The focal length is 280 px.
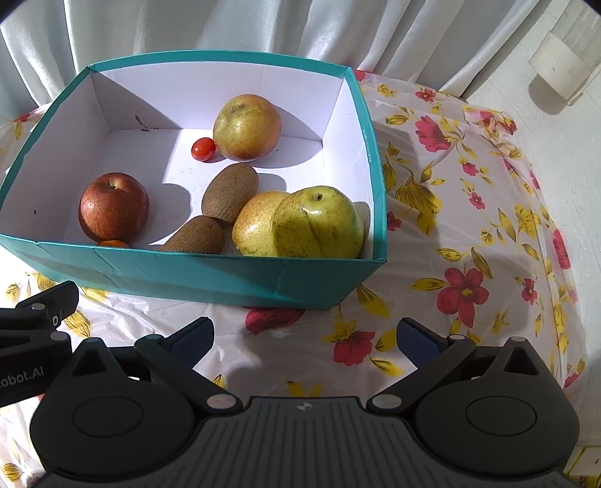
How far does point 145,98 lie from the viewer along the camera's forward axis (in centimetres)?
24.2

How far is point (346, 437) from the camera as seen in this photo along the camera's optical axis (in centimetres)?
4.6

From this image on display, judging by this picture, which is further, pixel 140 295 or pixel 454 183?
pixel 454 183

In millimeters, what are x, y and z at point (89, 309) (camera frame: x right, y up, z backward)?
(-193, -51, -196)

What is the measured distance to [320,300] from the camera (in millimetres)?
204

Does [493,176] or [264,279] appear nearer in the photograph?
[264,279]

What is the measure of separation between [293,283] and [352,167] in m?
0.114

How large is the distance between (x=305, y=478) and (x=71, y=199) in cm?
32.6

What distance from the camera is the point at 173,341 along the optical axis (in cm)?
9.1

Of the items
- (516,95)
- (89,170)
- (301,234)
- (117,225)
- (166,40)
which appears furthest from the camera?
(516,95)

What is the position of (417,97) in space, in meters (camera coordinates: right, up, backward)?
(0.200, 0.272, -0.407)

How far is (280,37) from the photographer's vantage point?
32.9 cm

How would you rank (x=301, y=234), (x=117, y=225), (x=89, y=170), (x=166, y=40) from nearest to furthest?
(x=301, y=234) < (x=117, y=225) < (x=89, y=170) < (x=166, y=40)

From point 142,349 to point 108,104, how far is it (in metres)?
0.315

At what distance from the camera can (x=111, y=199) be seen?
0.188 m

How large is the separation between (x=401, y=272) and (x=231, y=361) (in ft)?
0.593

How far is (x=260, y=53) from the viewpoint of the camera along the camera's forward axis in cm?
21.2

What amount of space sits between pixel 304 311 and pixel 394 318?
0.086 m

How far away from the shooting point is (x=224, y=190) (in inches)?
9.00

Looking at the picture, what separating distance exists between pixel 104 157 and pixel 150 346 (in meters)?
0.299

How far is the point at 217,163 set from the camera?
0.281 metres

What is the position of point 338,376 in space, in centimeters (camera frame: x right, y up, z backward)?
(2.9, -10.3, -21.8)

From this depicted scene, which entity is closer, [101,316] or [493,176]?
[101,316]
